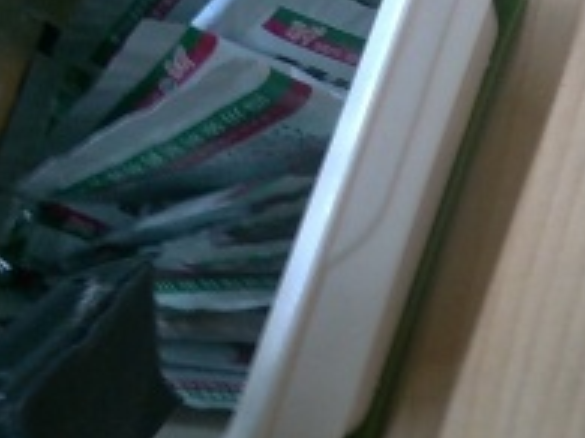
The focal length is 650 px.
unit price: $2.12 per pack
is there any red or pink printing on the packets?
Yes, there is.

From where the camera stands, is the point at (262, 382) or the sachets at (202, 109) closer? Format: JSON
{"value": "point at (262, 382)"}

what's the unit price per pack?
$2.12 per pack

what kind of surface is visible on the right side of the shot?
It's a light brown surface that looks like wood.

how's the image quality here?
Blurry and fairly dim.

Judging from the image, how far is the point at (505, 298) from the point at (79, 355)? Use metres. Format: JSON
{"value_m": 0.102}

How long would a straight line from the point at (511, 313) to the sachets at (202, 109) be? Use metres. Format: JSON
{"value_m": 0.081}

I'd like the distance from the camera to the point at (511, 313). Use metres. Format: JSON
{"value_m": 0.144}

